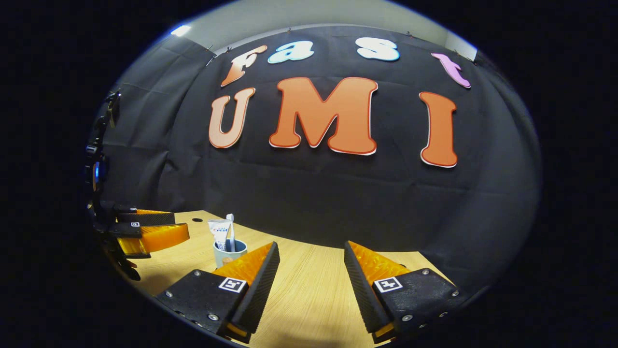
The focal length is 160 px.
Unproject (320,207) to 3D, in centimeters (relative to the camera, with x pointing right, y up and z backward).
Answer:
(3.8, -11.1, -50.9)

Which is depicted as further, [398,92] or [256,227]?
[256,227]

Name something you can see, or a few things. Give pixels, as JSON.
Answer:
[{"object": "cup", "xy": [223, 254]}, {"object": "brush", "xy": [231, 231]}]

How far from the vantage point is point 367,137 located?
44.7 cm

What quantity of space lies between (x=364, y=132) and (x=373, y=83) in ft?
0.727

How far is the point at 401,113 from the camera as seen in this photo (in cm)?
39.9

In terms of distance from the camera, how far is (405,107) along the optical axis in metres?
0.390

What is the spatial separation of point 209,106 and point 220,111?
0.135 m

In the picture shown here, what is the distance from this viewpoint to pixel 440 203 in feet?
1.270

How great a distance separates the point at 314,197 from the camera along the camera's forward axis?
0.512m

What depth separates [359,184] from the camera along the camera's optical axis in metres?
0.465

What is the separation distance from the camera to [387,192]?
1.448 feet

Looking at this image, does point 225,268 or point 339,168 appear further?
point 339,168

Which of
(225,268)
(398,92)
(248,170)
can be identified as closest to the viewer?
(225,268)

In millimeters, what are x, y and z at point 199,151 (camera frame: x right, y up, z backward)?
(-602, 169, -678)

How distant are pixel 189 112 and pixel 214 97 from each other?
25.6 centimetres

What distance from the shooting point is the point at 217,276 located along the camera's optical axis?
6.4 cm

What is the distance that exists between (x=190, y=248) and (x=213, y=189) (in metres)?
0.392
